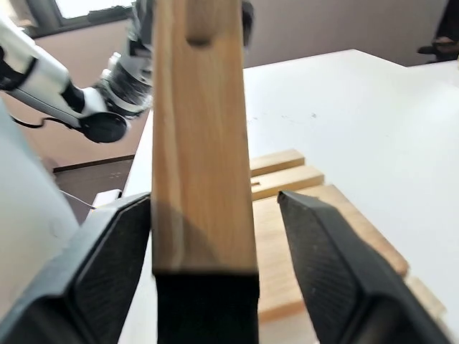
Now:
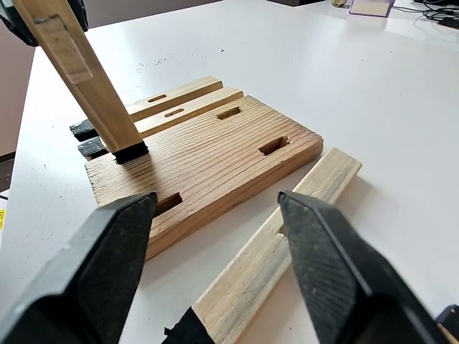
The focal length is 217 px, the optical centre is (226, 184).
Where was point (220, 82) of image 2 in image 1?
[303, 159]
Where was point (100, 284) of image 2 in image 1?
on the gripper
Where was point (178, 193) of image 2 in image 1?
hidden
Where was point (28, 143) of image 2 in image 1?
[139, 180]
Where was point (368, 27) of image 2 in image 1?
out of view
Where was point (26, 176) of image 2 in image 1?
hidden
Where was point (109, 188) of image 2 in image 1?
hidden
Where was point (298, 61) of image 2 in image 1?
[399, 141]
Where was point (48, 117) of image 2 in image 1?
hidden
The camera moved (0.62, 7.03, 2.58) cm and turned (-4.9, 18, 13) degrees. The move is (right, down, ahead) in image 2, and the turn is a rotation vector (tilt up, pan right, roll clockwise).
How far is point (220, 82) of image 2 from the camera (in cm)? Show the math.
Match in image 1: (303, 159)
Lens distortion: small
With the camera's turn undone = (303, 159) rotated by (4.9, -18, -13) degrees = (224, 133)
Parallax in y = 133 - 82 = 51 px
Pixels from centre = 133 - 184 = -51 px
Depth = (focal length · move down - pixels from centre · move ahead) / parallax = (217 · 7.03 - (-51) · 2.58) / 51 = (1525.51 - (-131.58)) / 51 = 1657.09 / 51 = 32.5 cm
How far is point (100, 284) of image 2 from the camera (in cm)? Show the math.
Match in image 1: it moves with the camera, so can't triangulate
Depth by eye ≈ 6.0 cm
